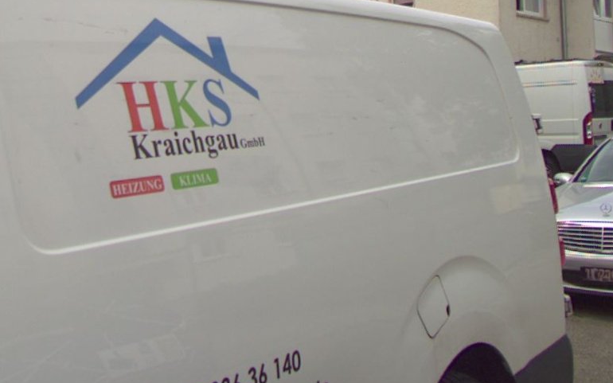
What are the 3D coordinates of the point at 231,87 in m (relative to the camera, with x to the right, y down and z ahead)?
(-0.20, -0.26, 2.06)

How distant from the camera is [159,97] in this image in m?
1.68

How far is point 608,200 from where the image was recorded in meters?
7.07

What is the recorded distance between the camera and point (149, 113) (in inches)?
78.9

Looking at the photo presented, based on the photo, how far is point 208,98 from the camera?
1.77m

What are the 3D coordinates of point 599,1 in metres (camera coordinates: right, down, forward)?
(7.64, -5.04, 23.43)

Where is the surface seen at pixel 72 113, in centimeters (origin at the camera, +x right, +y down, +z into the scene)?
(-57, -18, 186)

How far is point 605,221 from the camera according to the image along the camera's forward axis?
22.8 feet

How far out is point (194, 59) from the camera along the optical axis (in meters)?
1.67

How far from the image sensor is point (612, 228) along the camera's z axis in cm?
680

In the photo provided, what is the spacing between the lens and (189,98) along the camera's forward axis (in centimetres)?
174

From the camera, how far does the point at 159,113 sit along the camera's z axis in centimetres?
202

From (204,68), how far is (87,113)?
376 mm
